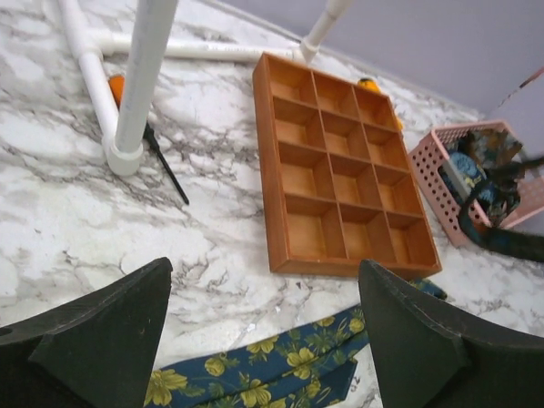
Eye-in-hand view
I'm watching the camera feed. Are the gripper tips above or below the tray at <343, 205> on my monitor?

below

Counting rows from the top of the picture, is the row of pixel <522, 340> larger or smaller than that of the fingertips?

larger

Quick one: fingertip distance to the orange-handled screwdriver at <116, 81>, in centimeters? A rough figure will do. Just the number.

40

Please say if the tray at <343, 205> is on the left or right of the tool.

right

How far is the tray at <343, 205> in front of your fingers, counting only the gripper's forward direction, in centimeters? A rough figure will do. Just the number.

26

